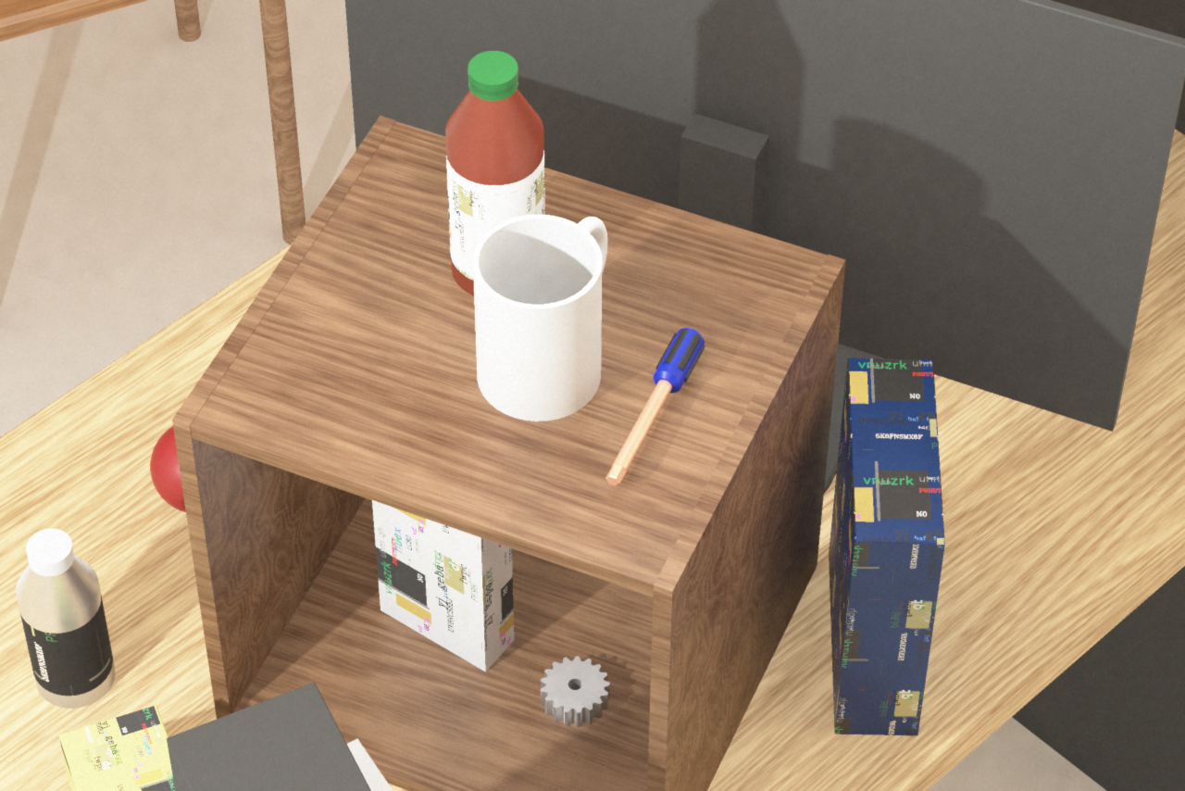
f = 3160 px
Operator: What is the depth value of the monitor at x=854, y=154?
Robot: Estimated at 2.14 m.
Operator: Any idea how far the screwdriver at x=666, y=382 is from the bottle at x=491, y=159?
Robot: 0.17 m or so.
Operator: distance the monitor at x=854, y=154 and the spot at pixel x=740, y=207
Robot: Best guess: 0.09 m.
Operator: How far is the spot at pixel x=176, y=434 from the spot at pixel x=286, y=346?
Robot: approx 0.09 m
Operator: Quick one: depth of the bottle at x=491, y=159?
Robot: Around 1.92 m.
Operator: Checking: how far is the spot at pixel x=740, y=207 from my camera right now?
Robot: Maybe 2.19 m.
